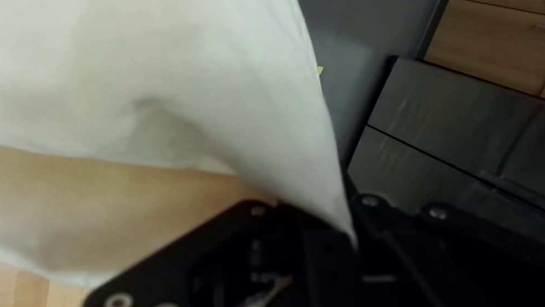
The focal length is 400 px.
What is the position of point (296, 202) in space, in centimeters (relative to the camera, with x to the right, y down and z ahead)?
(0.7, 1.5, 12.9)

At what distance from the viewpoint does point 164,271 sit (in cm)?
9.2

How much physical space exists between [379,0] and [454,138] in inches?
27.77

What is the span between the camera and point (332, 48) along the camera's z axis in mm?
1737

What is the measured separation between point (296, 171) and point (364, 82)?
1.951m

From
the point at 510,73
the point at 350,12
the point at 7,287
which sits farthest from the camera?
the point at 510,73

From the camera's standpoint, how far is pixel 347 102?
1.985m

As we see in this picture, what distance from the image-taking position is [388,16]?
6.238 feet

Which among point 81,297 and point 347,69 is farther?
point 347,69

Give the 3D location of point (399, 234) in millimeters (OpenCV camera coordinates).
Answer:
(32, 20, 104)

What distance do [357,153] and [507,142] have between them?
2.296 feet

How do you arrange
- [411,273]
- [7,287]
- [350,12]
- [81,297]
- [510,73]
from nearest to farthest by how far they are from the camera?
[411,273] < [7,287] < [81,297] < [350,12] < [510,73]

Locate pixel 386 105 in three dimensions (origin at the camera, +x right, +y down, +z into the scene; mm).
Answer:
(580, -247, 2100)

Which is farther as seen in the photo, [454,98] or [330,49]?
[454,98]

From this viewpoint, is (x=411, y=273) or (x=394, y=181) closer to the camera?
(x=411, y=273)

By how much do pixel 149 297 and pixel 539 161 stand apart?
1887 millimetres

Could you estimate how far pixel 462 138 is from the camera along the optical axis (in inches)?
72.66

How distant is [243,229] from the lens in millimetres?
109

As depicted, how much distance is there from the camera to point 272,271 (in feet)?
0.409

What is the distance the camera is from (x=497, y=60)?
1885mm

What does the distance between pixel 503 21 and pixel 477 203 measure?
836 mm

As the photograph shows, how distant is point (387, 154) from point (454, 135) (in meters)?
0.332

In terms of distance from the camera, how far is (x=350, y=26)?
1.754 meters
